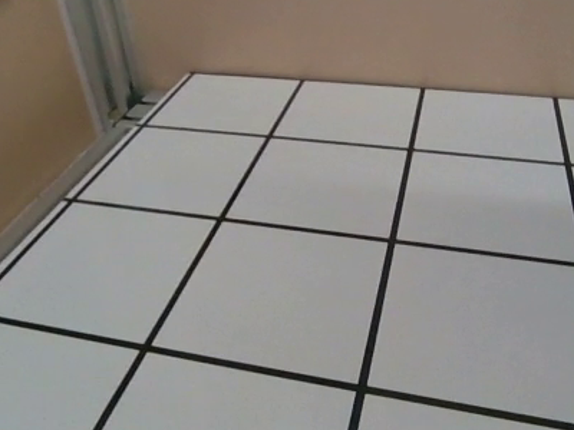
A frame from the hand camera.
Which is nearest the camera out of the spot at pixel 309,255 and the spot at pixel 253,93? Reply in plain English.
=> Weighing the spot at pixel 309,255 against the spot at pixel 253,93 for camera distance, the nearer is the spot at pixel 309,255.
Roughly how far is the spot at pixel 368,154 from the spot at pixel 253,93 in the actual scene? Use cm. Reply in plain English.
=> The spot at pixel 368,154 and the spot at pixel 253,93 are 13.2 cm apart.
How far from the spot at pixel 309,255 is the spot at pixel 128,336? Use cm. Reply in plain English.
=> A string stretched from the spot at pixel 128,336 to the spot at pixel 309,255 would measure 10.1 cm.
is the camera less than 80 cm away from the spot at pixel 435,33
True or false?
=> true
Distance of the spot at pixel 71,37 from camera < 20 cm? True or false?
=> false
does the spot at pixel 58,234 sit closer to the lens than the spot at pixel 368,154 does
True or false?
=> true
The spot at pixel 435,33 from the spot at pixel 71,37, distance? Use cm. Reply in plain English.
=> Taking depth into account, the spot at pixel 435,33 and the spot at pixel 71,37 are 28.8 cm apart.
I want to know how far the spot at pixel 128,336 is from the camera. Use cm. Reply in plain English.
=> The distance between the lens and the spot at pixel 128,336 is 26.3 cm.
